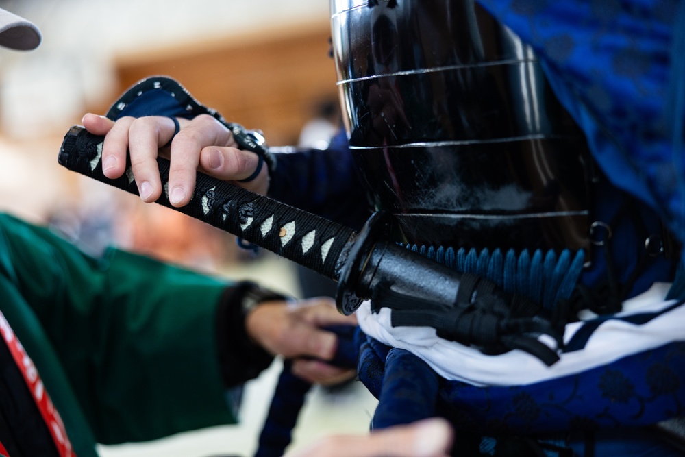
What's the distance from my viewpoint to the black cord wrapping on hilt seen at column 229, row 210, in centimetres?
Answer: around 82.6 centimetres
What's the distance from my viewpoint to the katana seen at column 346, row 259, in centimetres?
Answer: around 79.2 centimetres
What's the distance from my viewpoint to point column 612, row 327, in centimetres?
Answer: around 75.0 centimetres
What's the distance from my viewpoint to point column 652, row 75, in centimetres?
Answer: around 69.3 centimetres
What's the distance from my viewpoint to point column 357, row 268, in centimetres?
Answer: around 78.5 centimetres
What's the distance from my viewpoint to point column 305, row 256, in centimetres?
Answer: around 80.7 centimetres
